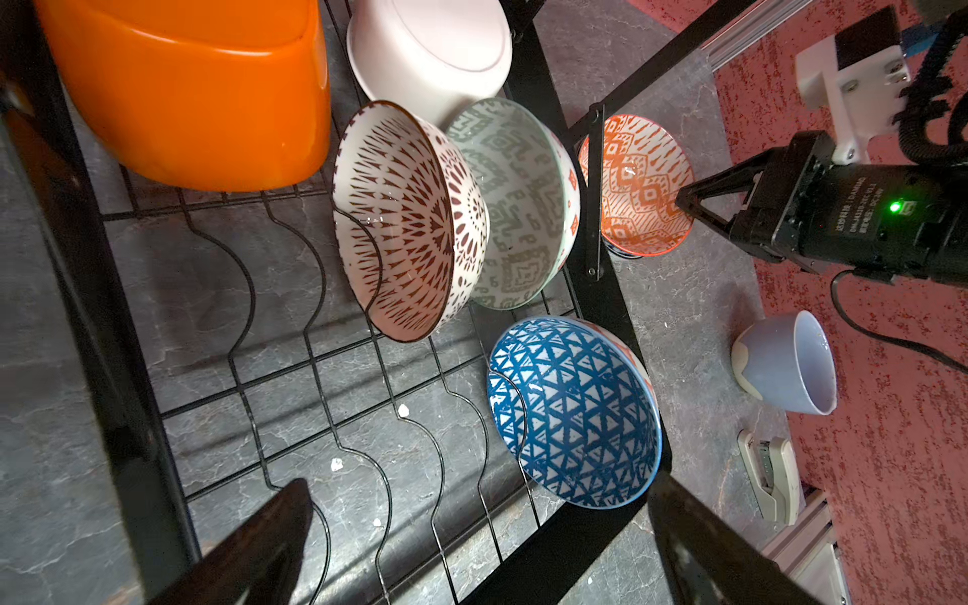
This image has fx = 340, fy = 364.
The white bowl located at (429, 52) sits 19.9 centimeters from the camera.
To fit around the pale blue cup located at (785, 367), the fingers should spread 12.9 centimeters.
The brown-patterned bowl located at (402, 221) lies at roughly 22.7 centimeters from the camera.
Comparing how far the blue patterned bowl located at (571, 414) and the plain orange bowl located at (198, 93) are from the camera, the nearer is the plain orange bowl.
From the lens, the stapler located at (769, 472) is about 42.3 centimeters away.
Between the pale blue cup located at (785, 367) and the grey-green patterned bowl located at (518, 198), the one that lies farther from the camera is the pale blue cup.
